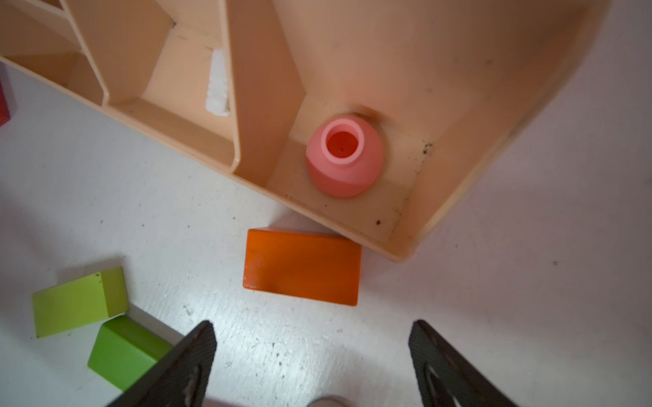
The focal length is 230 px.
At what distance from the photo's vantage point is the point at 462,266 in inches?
5.23

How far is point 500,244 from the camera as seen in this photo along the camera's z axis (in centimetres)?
13.1

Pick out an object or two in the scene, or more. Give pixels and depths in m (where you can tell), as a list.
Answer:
- orange block (303,265): 0.118 m
- beige desk organizer (406,243)
- pink cone (343,155)

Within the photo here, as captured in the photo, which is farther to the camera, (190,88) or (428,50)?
(190,88)

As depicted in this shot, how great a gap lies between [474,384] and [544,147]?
5.33 inches

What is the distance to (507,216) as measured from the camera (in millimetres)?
131

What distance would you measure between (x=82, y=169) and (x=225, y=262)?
0.14 m

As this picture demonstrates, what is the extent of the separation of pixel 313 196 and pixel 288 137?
0.118 feet

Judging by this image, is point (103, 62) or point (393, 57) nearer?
point (393, 57)

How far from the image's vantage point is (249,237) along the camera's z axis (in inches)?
4.85

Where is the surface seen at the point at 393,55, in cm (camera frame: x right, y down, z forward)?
(2.8, -4.9, 8.2)

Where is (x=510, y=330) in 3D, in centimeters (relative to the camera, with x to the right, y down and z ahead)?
(10.9, 6.6, 12.7)

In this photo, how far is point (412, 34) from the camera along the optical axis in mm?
71

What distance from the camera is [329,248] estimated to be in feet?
0.38

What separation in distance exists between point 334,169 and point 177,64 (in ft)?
0.36

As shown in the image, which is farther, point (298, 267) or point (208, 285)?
point (208, 285)

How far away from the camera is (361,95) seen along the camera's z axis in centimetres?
11.2

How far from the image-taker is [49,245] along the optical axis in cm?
17.6
